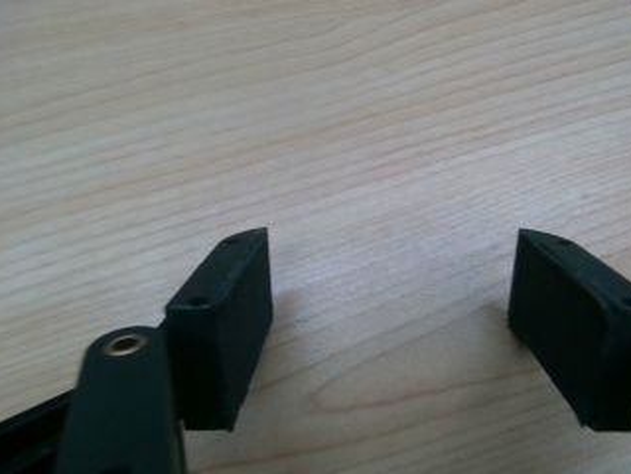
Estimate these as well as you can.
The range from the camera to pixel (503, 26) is 16.0 cm.
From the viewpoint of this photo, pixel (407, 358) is 10.3 cm away.
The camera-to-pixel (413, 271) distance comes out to 11.4 cm.
